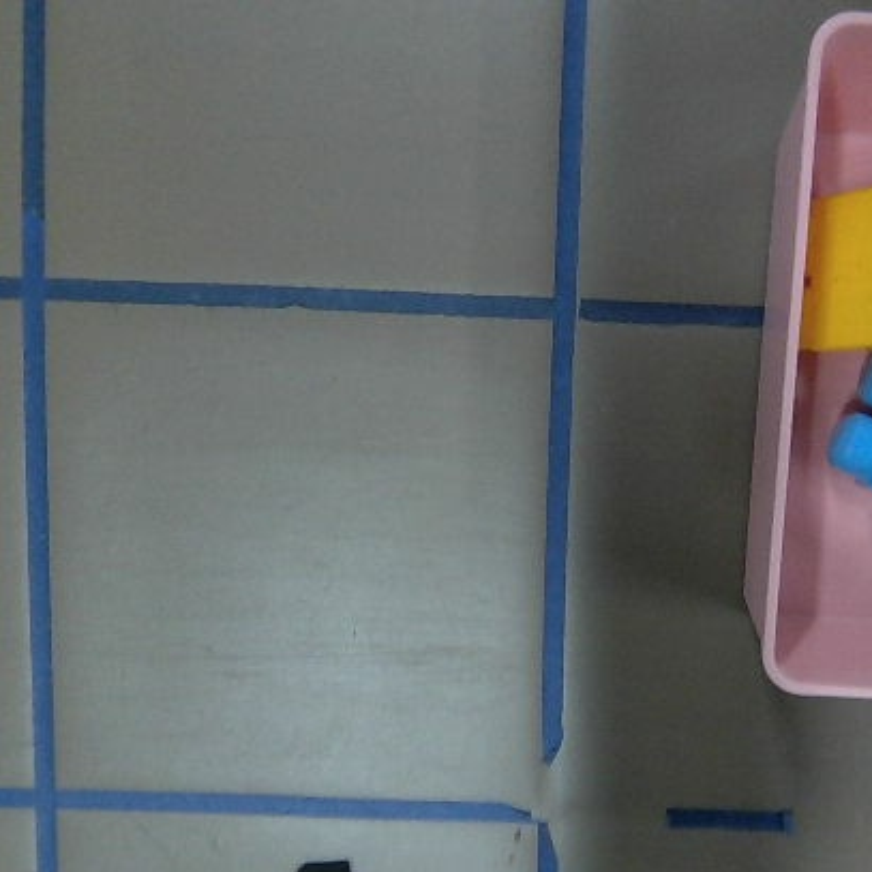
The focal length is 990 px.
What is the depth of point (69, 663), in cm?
47.4
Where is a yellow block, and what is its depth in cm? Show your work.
Location: (868, 234)
Edge pixels: (865, 349), (868, 190)
Size in the image = sqrt((868 - 865)**2 + (349 - 190)**2) = 159 px
Real size ~ 6.6 cm
Distance = focal length * real size / size in the image = 990 * 6.6 / 159 = 41.1 cm
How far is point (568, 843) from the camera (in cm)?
48.6
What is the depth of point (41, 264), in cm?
45.4
